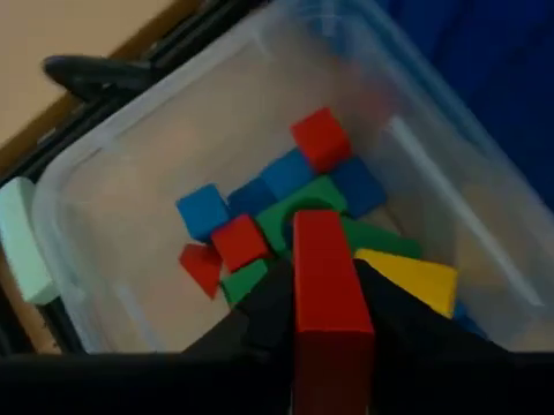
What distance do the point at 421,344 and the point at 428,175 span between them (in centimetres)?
13.7

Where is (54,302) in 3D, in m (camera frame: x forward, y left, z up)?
(0.310, 0.182, -0.078)

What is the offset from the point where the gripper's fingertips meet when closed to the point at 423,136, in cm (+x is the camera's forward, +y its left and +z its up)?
(5.6, -5.2, 5.2)

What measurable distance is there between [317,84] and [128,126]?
11.2 centimetres

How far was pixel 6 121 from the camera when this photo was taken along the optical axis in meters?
0.381

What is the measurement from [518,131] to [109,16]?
377 mm

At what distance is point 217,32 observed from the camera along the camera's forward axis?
13.27 inches

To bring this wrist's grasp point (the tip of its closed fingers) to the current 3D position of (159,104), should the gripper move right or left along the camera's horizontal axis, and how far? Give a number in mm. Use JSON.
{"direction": "left", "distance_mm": 68}

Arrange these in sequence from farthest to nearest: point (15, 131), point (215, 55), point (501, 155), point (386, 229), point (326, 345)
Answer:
point (15, 131), point (386, 229), point (215, 55), point (501, 155), point (326, 345)

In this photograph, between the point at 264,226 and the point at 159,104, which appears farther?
the point at 264,226

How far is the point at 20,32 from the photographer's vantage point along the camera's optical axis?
0.393 metres

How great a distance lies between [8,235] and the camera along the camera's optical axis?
11.79 inches

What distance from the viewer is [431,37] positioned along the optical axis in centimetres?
19.0

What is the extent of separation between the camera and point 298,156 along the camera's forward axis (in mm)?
274

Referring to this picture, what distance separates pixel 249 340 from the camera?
2.38 inches

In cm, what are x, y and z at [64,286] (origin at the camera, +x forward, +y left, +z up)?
(17.2, 9.7, -3.6)

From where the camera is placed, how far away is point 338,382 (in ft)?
0.240

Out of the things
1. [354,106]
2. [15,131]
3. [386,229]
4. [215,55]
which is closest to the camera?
[215,55]

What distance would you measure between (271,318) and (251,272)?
0.178 metres

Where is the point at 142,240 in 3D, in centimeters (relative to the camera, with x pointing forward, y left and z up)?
(32.5, 11.5, -2.8)

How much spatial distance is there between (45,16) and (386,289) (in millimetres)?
458

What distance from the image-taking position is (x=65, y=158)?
180mm

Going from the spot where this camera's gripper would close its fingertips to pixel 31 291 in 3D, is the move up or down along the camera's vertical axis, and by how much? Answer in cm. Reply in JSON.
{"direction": "down", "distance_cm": 4.2}

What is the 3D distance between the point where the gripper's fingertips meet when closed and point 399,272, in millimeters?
127

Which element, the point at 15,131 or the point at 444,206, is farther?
the point at 15,131

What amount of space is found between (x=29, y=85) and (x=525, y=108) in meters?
0.429
